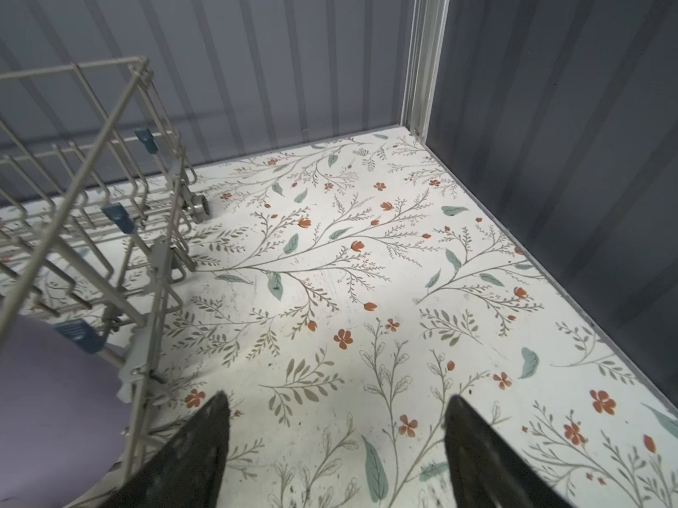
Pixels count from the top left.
Is the lavender cup located at (33, 396) less than 300 mm from the gripper's fingertips? True or false?
True

